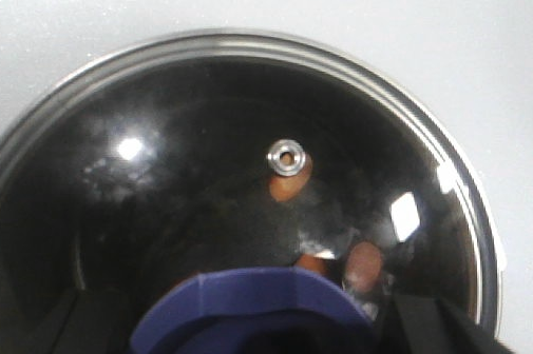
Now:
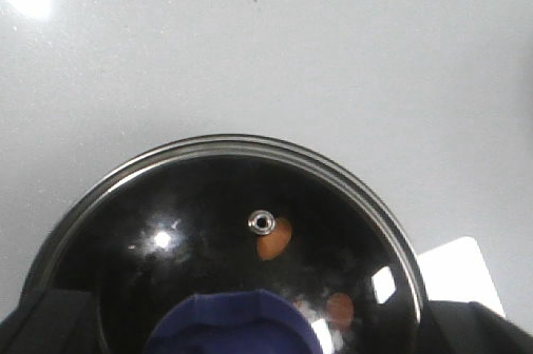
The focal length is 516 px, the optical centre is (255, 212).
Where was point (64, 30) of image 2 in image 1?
out of view
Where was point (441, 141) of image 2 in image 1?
[500, 57]
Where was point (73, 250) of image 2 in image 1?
[19, 187]
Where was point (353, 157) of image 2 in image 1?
[388, 74]
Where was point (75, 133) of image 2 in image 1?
[32, 33]
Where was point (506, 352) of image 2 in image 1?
on the gripper
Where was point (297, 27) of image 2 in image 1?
out of view
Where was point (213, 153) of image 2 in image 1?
[216, 53]
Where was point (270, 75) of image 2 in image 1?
out of view
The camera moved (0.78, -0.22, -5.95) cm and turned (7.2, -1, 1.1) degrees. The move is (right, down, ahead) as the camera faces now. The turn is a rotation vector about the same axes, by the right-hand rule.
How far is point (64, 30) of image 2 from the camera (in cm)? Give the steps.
In image 1: out of view, so can't triangulate
Depth ≈ 30.0 cm
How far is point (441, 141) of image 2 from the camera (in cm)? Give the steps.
In image 1: (500, 57)
Lens distortion: small
Without the rotation = (500, 57) rotated by (-7.2, 1, -1.1) degrees = (501, 120)
Disparity in x = 501 − 441 = 60 px
Pixels from centre = 501 − 255 = 246 px
Depth = (focal length × move right − pixels from centre × move ahead) ÷ disparity = (516 × 0.78 − 246 × (-5.95)) ÷ 60 = (402.48 − (-1463.7)) ÷ 60 = 1866.18 ÷ 60 = 31.1 cm
